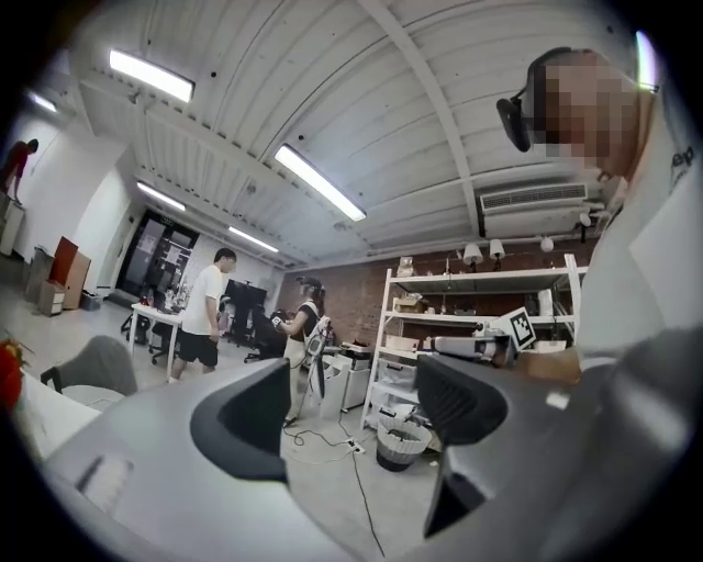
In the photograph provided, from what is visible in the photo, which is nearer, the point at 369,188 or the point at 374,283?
the point at 369,188

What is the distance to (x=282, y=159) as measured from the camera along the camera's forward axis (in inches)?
51.41

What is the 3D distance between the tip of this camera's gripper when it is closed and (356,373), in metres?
2.388

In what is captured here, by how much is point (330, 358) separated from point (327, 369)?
18.5 centimetres

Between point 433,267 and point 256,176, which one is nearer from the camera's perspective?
point 256,176

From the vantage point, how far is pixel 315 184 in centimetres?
159.0

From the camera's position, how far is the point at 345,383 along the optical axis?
200.4 centimetres

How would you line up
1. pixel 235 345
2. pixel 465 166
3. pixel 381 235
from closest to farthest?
pixel 465 166 → pixel 381 235 → pixel 235 345

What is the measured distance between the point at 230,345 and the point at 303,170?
425.9cm

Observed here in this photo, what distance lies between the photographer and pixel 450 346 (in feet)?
0.765

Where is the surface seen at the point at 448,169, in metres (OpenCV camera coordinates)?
(0.995, -1.163, 1.464)

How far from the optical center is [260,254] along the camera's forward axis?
15.625ft

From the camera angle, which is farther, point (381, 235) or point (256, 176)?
point (381, 235)

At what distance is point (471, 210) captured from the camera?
169.1cm

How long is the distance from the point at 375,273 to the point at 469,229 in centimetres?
182.0

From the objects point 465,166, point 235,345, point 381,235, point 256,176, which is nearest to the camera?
point 465,166

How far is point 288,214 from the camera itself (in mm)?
2882

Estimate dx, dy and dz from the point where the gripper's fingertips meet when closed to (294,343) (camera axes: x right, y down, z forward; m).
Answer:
(-0.631, 0.617, 1.454)

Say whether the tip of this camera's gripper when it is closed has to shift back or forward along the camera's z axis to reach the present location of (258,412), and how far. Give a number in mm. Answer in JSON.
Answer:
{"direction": "back", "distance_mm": 63}

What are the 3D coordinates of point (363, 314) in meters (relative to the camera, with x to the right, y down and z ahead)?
(0.125, 0.681, 2.979)

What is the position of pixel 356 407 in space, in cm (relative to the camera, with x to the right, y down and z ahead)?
(0.3, 194.5, 209.1)

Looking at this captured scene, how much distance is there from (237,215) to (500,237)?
4866 mm

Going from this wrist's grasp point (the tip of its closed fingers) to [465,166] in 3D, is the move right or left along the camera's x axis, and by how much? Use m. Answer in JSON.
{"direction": "right", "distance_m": 1.011}

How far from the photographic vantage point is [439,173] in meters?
1.548

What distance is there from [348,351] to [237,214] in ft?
11.865

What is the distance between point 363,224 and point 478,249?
1851mm

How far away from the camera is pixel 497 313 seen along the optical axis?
5.368 ft
